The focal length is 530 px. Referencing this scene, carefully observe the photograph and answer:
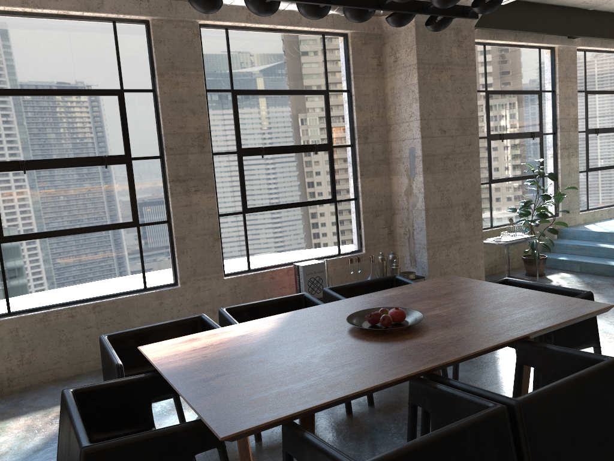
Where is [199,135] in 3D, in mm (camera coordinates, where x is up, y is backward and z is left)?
(927, -5217, 1050)

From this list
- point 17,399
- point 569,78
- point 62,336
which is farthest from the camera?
point 569,78

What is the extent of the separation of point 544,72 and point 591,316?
234 inches

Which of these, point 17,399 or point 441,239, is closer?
point 17,399

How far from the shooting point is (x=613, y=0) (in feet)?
24.5

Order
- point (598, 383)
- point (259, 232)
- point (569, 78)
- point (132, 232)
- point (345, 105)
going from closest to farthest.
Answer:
point (598, 383) → point (132, 232) → point (259, 232) → point (345, 105) → point (569, 78)

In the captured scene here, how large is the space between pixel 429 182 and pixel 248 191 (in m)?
2.04

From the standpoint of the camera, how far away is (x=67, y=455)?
2.23 metres

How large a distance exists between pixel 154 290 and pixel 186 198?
94cm

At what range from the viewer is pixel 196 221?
525cm

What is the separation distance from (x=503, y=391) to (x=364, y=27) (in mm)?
4196

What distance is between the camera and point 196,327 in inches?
143

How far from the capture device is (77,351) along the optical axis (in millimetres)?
4775

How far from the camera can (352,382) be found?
2269mm

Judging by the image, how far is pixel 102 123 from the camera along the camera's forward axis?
4.83 metres

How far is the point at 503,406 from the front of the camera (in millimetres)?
1987

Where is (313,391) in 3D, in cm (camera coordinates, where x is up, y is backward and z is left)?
(-67, -221, -3)

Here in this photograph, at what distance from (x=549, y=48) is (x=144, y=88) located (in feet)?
19.7

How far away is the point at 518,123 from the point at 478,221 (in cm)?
211

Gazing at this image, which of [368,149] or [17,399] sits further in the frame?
[368,149]

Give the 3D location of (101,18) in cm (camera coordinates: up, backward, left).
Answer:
(189, -475, 184)

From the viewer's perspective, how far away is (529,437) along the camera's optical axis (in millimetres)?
2016

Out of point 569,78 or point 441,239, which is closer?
point 441,239
